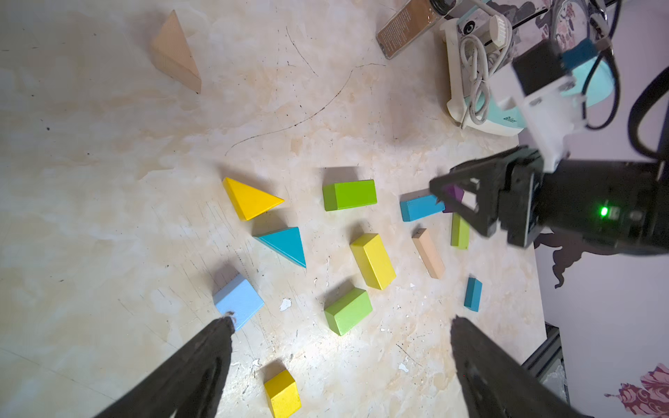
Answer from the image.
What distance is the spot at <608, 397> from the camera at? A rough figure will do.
The depth is 566 mm.
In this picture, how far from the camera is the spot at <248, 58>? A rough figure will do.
256 mm.
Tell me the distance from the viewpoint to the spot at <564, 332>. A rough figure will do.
I'd say 625 mm.
